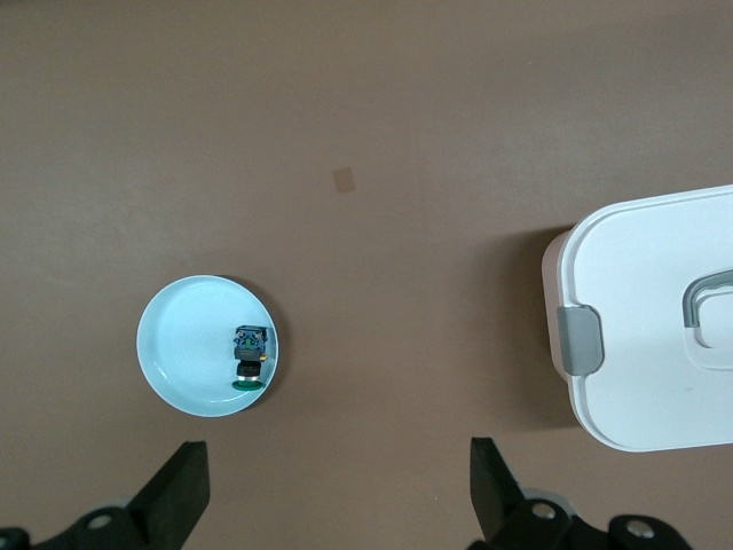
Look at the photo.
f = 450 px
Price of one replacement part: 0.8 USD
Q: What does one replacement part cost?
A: One replacement part costs 0.8 USD.
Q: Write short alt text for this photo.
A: A robot gripper above a brown surface with a small item on a round dish and a white lidded box nearby.
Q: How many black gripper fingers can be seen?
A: Two fingers
Q: The plate at <183, 355> — depth? Use a full sentence.
A: Seen from the camera, the plate at <183, 355> lies at a depth of 23.1 inches.
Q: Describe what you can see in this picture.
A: A pale blue dish with a small dark object in it, marked with blue and green, sits on a plain brown surface. A white lidded container with grey fittings is partly in view on the right. Two black gripper fingers reach in from the bottom edge.
